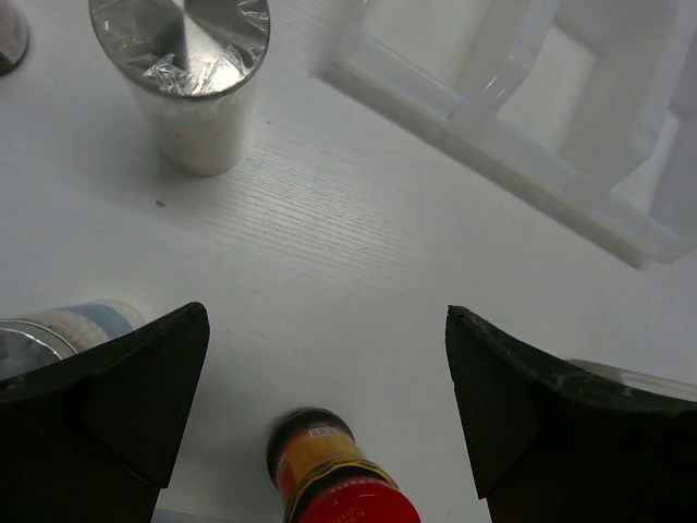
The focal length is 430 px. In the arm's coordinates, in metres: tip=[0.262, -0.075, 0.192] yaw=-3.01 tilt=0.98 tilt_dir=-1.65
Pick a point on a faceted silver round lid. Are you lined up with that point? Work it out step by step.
Faceted silver round lid: pixel (180, 48)
Going straight down, the gripper lands at: (261, 302)
Gap right in the picture ~ -0.052 m
Gap up in the picture ~ 0.103 m
Picture right, in the arm's axes = (cos(yaw), sin(yaw)) = (cos(-3.01), sin(-3.01)) = (-0.991, -0.131)
Picture up, in the arm's axes = (-sin(yaw), cos(yaw)) = (0.131, -0.991)
Move = gap right * picture right + gap up * picture up = -0.052 * (-0.991, -0.131) + 0.103 * (0.131, -0.991) = (0.065, -0.095) m
Target = tip + move = (0.262, -0.075) + (0.065, -0.095) = (0.327, -0.170) m
Length of the move = sqrt(0.065**2 + (-0.095)**2) = 0.115 m
Lined up (within 0.02 m)? 0.115 >= 0.02, so no
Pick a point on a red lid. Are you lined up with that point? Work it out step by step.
Red lid: pixel (364, 500)
Going straight down, the gripper lands at: (261, 302)
Gap right in the picture ~ 0.033 m
Gap up in the picture ~ -0.090 m
Picture right, in the arm's axes = (cos(yaw), sin(yaw)) = (cos(-3.01), sin(-3.01)) = (-0.991, -0.131)
Picture up, in the arm's axes = (-sin(yaw), cos(yaw)) = (0.131, -0.991)
Move = gap right * picture right + gap up * picture up = 0.033 * (-0.991, -0.131) + (-0.090) * (0.131, -0.991) = (-0.044, 0.085) m
Target = tip + move = (0.262, -0.075) + (-0.044, 0.085) = (0.218, 0.010) m
Length of the move = sqrt((-0.044)**2 + 0.085**2) = 0.096 m
Lined up (within 0.02 m)? 0.096 >= 0.02, so no
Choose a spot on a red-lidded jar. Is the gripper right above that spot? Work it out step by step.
Red-lidded jar: pixel (325, 479)
Going straight down, the gripper lands at: (261, 302)
Gap right in the picture ~ 0.018 m
Gap up in the picture ~ -0.085 m
Picture right, in the arm's axes = (cos(yaw), sin(yaw)) = (cos(-3.01), sin(-3.01)) = (-0.991, -0.131)
Picture up, in the arm's axes = (-sin(yaw), cos(yaw)) = (0.131, -0.991)
Move = gap right * picture right + gap up * picture up = 0.018 * (-0.991, -0.131) + (-0.085) * (0.131, -0.991) = (-0.029, 0.082) m
Target = tip + move = (0.262, -0.075) + (-0.029, 0.082) = (0.233, 0.007) m
Length of the move = sqrt((-0.029)**2 + 0.082**2) = 0.087 m
Lined up (within 0.02 m)? 0.087 >= 0.02, so no
